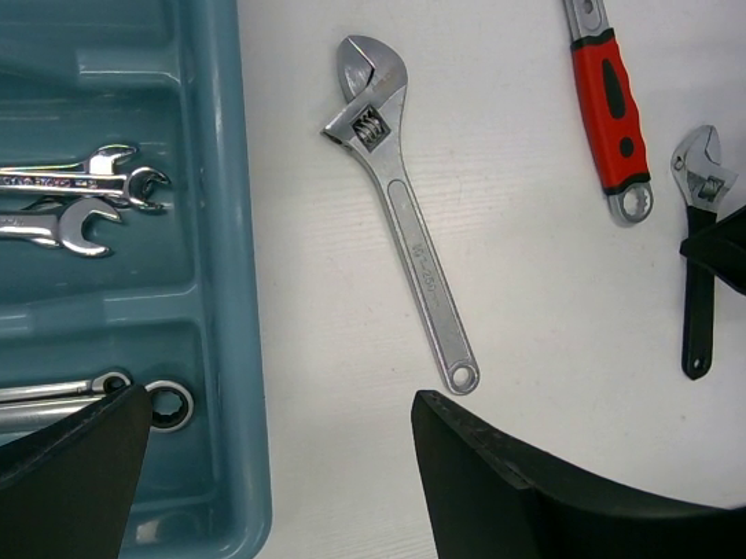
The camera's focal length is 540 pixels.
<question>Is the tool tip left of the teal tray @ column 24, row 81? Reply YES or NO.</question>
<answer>NO</answer>
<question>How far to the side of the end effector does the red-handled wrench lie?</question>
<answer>right 21.4 centimetres</answer>
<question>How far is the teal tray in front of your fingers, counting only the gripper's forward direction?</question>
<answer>around 16.9 centimetres</answer>
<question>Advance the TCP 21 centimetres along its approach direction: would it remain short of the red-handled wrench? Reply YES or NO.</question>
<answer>YES</answer>
